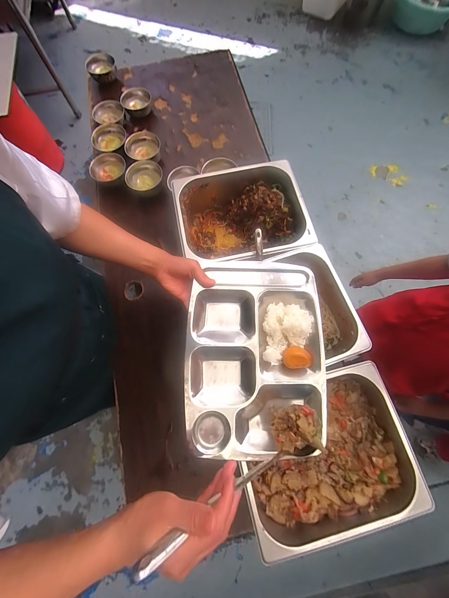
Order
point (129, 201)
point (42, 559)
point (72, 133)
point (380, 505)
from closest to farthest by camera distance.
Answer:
point (42, 559) < point (380, 505) < point (129, 201) < point (72, 133)

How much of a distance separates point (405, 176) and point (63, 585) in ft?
7.575

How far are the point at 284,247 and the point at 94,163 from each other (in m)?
0.686

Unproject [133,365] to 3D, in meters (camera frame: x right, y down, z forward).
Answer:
(-0.241, 0.171, 0.651)

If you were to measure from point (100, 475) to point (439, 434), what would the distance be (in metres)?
1.586

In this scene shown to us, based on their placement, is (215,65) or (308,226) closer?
(308,226)

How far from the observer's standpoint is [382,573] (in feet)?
3.709

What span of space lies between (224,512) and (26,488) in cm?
145.6

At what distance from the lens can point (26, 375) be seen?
22.1 centimetres

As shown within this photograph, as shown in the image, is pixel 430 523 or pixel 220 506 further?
pixel 430 523

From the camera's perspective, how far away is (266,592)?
1132 mm

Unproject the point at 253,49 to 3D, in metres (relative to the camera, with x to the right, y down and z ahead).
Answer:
(0.261, -2.218, 1.958)

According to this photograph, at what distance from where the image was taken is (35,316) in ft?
0.710

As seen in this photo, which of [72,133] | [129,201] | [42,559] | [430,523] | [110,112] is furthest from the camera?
[72,133]

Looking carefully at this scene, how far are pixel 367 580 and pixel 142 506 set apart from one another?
1.462 meters

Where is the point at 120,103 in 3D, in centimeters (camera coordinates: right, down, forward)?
(-38.0, -72.7, 83.0)

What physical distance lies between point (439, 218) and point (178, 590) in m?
2.440

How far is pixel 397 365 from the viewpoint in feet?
2.173

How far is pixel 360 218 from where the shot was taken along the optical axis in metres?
1.533

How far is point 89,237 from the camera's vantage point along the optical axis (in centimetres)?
40.8

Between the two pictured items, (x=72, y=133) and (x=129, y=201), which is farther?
(x=72, y=133)

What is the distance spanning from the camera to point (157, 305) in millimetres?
713

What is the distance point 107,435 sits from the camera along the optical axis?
130.8cm
